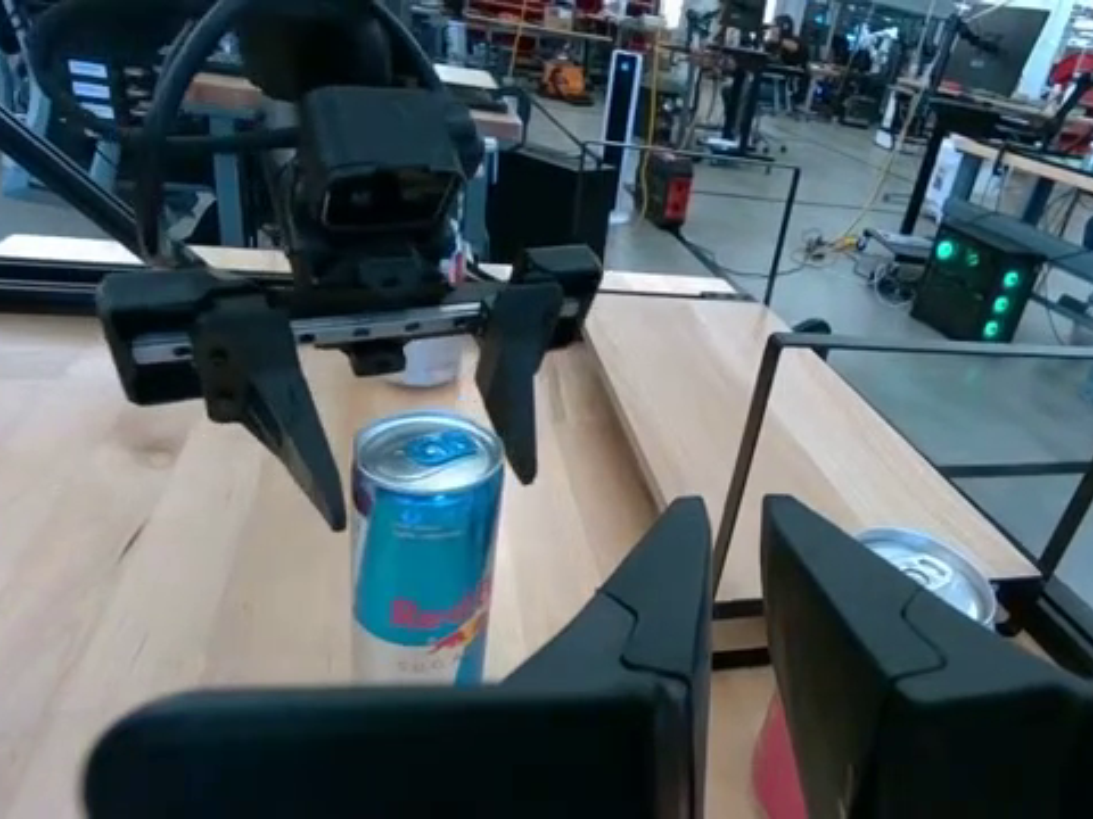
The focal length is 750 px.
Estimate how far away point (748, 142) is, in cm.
467.2
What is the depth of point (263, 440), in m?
0.273
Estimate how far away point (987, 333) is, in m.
3.260
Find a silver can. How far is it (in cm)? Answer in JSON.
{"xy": [927, 558], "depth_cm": 26.9}
